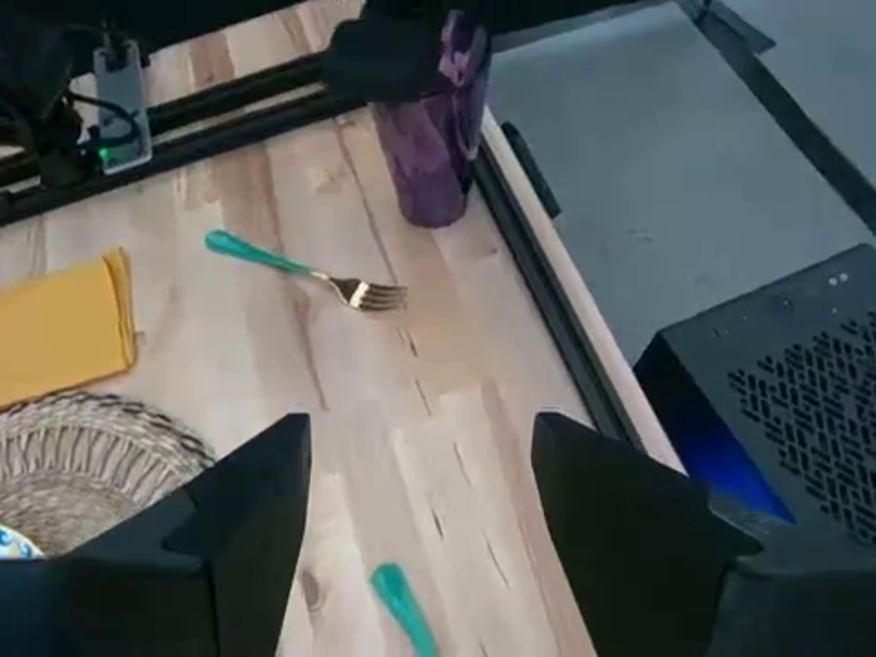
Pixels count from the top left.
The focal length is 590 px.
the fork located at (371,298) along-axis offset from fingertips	37.5 centimeters
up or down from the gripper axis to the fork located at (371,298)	down
